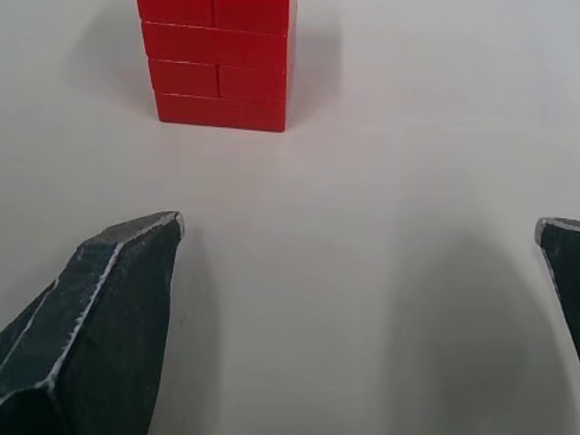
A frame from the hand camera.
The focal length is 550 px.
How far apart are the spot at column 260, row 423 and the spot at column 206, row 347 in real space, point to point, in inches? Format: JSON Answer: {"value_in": 0.6}
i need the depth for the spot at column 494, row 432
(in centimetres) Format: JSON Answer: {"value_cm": 9.1}
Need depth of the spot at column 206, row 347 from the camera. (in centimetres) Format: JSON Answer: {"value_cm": 9.9}
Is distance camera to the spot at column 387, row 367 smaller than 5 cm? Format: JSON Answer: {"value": false}
